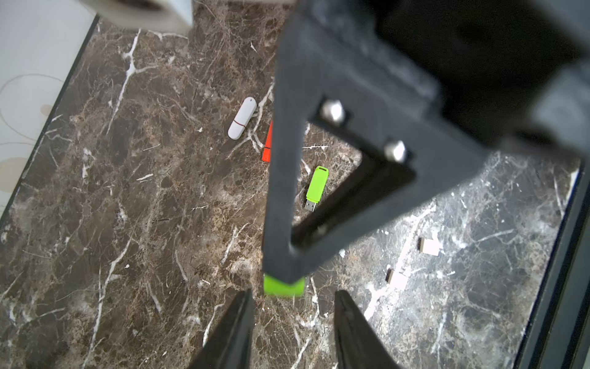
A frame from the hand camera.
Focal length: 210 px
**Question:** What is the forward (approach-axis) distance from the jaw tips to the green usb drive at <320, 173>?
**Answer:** 181 mm forward.

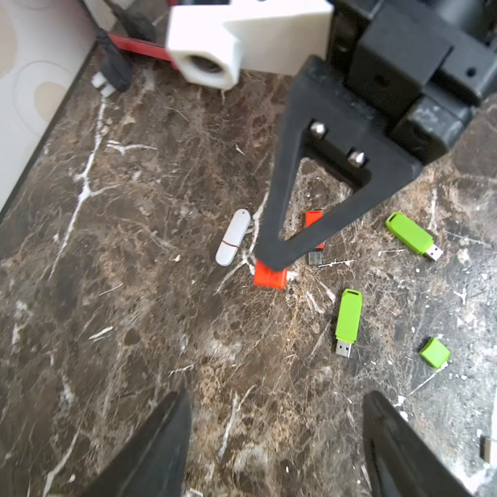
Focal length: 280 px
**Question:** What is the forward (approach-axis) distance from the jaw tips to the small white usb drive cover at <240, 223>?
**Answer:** 209 mm forward.

